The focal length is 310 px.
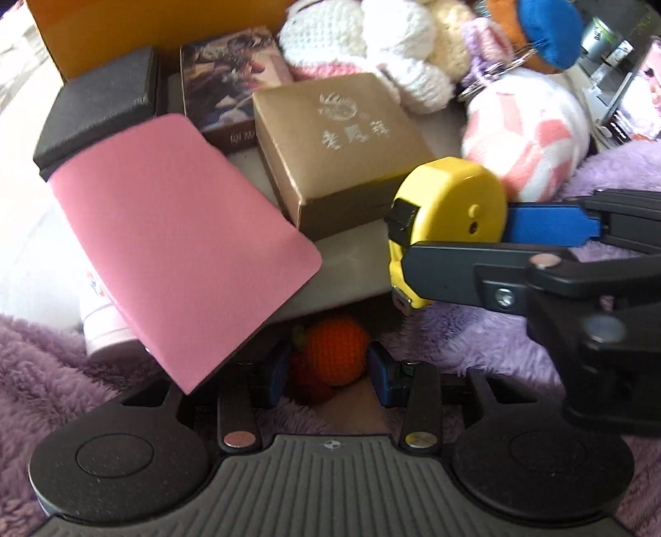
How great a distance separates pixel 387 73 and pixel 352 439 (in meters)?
0.129

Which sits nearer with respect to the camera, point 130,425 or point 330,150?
point 130,425

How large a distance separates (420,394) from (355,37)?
0.135 meters

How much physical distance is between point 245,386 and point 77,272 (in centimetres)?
9.1

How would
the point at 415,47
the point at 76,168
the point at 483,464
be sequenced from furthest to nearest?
the point at 415,47 > the point at 76,168 > the point at 483,464

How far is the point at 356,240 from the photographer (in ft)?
0.385

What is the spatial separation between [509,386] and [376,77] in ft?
0.404

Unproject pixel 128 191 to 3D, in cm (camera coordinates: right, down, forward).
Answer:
(-6.3, -2.6, 7.8)

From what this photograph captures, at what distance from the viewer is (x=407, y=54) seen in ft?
0.324

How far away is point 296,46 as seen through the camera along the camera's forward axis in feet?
0.367

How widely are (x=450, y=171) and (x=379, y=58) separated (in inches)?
2.43

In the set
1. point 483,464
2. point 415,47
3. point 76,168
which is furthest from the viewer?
point 415,47

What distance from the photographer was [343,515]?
4.0 cm

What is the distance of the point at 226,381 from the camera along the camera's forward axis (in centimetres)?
8.6

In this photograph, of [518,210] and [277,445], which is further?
[518,210]

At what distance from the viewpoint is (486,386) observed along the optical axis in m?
0.079

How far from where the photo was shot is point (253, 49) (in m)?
0.114

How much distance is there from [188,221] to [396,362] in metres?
0.082

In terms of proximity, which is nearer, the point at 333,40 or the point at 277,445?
the point at 277,445

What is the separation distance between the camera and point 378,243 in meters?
0.118

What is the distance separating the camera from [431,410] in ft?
0.234

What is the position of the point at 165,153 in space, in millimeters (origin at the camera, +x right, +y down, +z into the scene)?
(-57, -42, 89)

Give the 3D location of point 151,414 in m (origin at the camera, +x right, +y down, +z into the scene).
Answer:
(-0.045, 0.034, 0.062)
